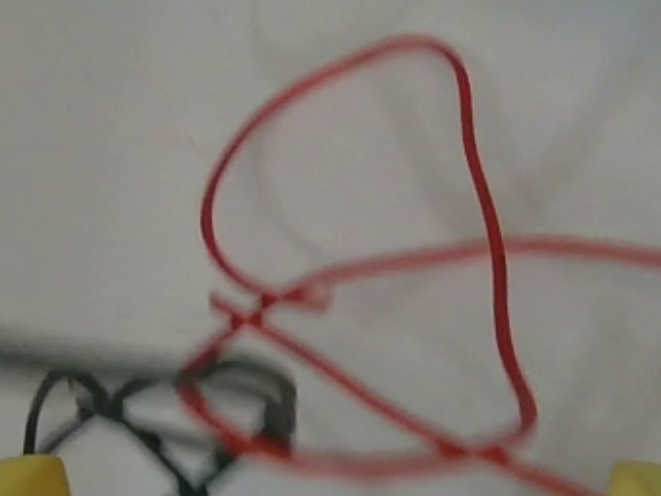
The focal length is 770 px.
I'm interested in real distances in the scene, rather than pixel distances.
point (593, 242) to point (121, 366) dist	13.7 centimeters
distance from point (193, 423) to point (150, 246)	5.8 centimeters
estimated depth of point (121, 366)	22.5 centimeters
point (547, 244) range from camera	20.1 centimeters
